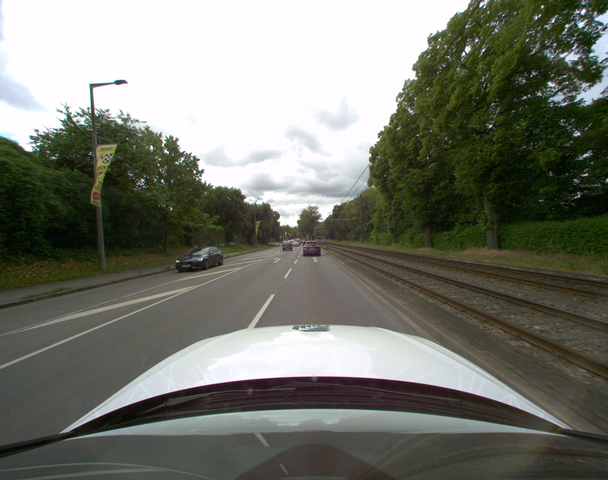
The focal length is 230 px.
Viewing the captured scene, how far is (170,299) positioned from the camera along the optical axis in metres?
6.35

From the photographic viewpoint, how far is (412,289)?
733 cm

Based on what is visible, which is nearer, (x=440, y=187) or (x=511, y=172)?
(x=511, y=172)

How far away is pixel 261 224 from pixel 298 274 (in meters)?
51.1

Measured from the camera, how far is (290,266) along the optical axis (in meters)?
13.5

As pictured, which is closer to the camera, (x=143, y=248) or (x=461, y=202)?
(x=461, y=202)

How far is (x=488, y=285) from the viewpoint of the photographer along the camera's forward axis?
23.6 feet

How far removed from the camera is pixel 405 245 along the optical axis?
27477 millimetres

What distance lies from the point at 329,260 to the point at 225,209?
30203 millimetres

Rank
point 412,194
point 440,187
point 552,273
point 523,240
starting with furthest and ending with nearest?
1. point 412,194
2. point 440,187
3. point 523,240
4. point 552,273

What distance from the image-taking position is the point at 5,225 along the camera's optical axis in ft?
34.1

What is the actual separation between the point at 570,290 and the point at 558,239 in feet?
23.7

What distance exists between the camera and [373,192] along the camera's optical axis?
192ft

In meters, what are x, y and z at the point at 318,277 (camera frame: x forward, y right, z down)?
(9.26, 0.42, 1.57)

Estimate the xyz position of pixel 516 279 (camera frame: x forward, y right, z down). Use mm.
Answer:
(7734, 7086, 1378)

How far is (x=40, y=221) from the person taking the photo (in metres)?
11.1

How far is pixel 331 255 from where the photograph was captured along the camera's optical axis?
20.6 metres

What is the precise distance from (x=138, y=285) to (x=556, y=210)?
21.1m

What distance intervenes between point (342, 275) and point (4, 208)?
49.4ft

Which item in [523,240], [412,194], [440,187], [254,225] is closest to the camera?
[523,240]

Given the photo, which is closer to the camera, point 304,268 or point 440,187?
point 304,268

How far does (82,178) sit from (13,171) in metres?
3.28

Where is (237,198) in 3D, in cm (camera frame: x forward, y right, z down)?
(4564, -1417, -789)
